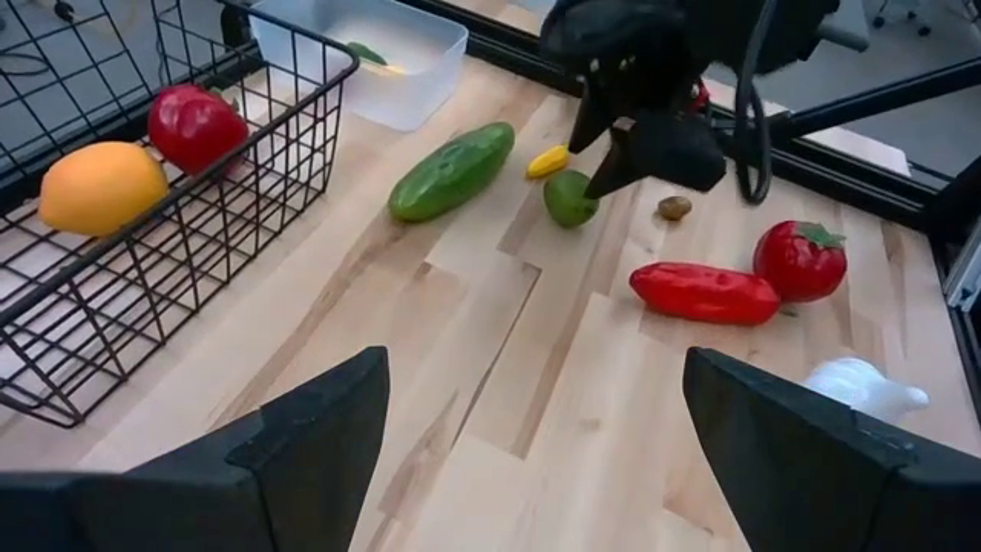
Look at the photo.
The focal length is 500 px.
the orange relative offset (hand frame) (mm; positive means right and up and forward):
-267, +6, +227
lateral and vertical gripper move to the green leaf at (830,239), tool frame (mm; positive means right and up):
+263, -51
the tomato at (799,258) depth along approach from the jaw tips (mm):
285
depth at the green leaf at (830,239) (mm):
403
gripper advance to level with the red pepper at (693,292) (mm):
267
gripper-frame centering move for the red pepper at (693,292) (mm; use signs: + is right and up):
+145, -86
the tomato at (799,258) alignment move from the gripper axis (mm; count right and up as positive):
+235, -63
